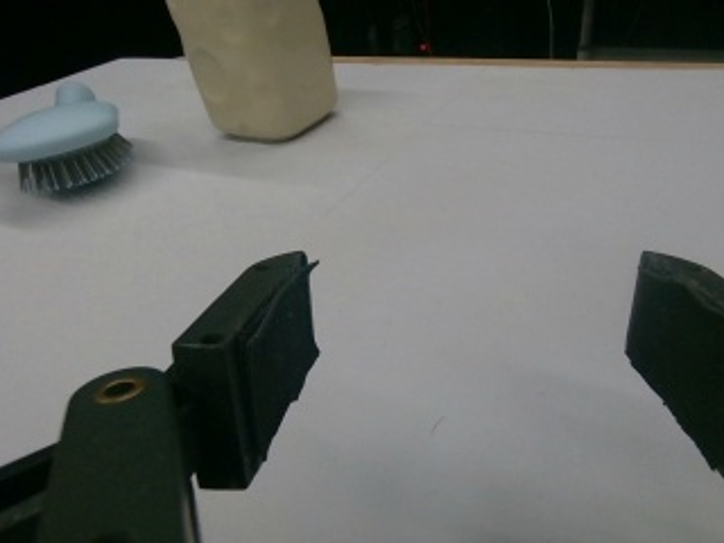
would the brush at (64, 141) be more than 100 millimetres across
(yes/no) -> No
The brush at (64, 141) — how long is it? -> 76 millimetres
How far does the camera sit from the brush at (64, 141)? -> 284 millimetres
